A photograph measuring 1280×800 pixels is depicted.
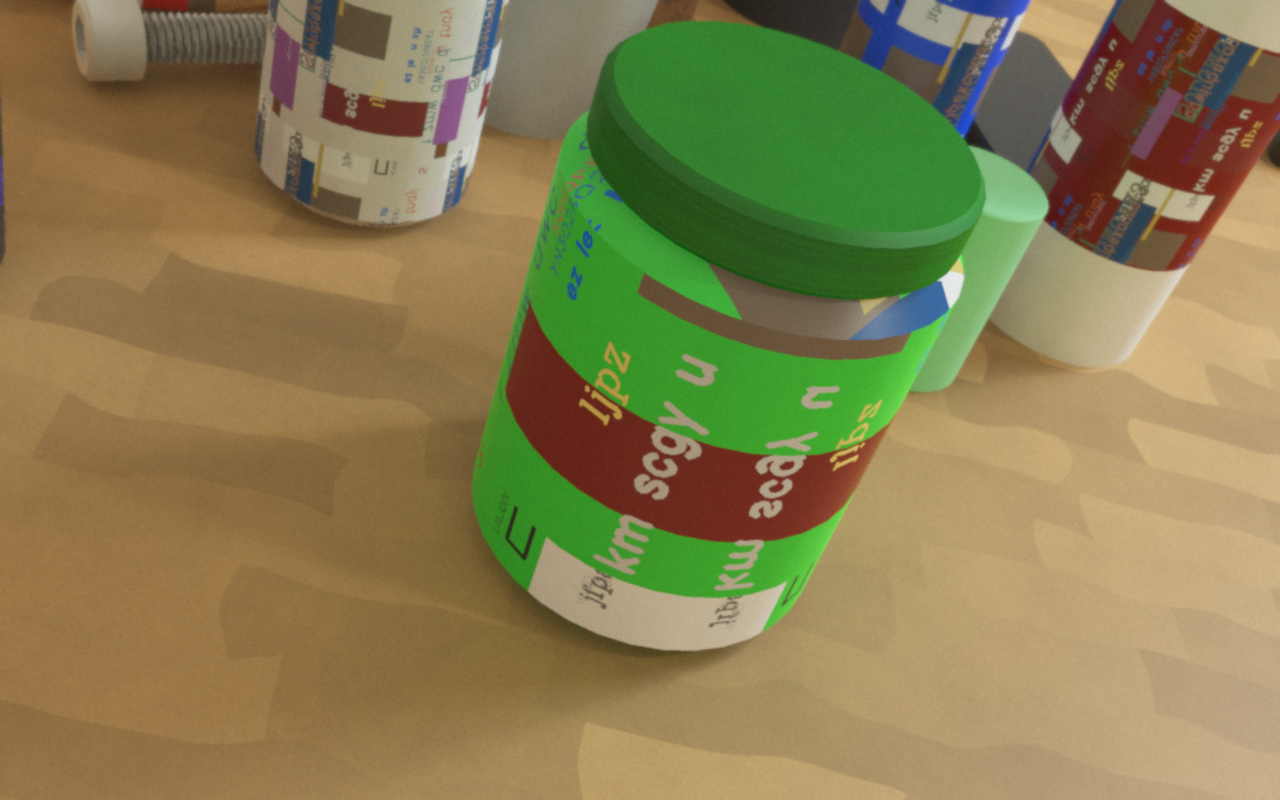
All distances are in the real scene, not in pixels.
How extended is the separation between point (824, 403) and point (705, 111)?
0.059 meters

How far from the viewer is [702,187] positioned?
0.755 ft

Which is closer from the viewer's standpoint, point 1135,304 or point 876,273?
point 876,273

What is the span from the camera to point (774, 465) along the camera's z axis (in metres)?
0.260

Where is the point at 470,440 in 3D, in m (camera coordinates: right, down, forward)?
(-0.042, 0.010, 0.336)

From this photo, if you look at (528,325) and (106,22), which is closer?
(528,325)

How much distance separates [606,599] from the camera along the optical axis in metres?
0.286

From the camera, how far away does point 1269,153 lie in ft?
2.034

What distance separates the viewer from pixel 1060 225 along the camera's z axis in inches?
16.49

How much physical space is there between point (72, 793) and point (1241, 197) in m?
0.521

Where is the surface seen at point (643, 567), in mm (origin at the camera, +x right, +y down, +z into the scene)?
(1, 35, 278)

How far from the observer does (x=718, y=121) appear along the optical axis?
9.73 inches

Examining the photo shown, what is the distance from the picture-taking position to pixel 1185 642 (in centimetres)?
35.3

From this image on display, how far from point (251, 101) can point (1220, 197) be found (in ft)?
0.984

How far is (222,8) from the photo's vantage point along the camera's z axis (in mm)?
454

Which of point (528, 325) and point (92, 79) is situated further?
point (92, 79)

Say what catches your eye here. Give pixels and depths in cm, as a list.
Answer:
- bolt (161,38): 40.9 cm

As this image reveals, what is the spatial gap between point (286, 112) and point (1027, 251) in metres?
0.232
